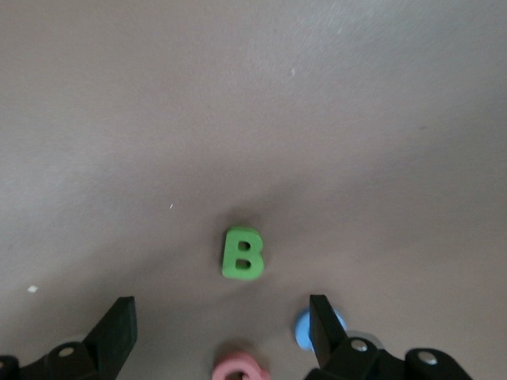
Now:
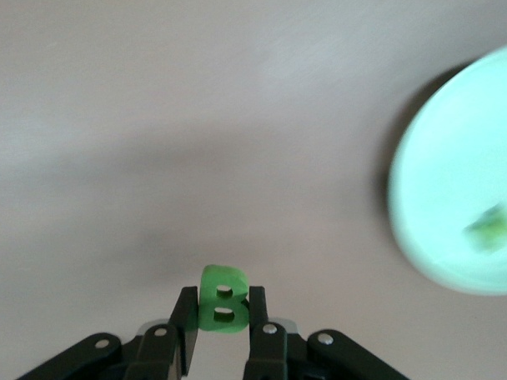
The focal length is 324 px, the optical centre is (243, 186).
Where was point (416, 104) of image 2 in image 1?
out of view
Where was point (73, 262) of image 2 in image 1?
[247, 177]
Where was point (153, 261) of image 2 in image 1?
[369, 149]
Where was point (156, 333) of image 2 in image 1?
on the gripper
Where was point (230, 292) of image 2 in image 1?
moved
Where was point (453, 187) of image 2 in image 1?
out of view
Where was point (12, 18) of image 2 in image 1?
out of view
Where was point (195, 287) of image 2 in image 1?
on the gripper
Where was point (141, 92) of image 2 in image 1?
out of view
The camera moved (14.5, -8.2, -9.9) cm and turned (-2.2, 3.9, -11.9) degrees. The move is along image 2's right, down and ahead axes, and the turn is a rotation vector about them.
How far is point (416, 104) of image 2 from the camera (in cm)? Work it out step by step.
In image 1: out of view, so can't triangulate
Depth by eye ~ 25.9 cm
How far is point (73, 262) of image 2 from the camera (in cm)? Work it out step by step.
In image 1: (247, 177)
Lens distortion: small
Without the rotation = (247, 177) rotated by (2.2, -3.9, 11.9) degrees = (228, 163)
Disparity in x = 228 - 73 = 155 px
Pixels from centre = 228 - 243 = -15 px
Depth = (focal length * move right - pixels from centre * move ahead) / disparity = (324 * 14.5 - (-15) * (-9.9)) / 155 = (4698 - 148.5) / 155 = 4549.5 / 155 = 29.4 cm
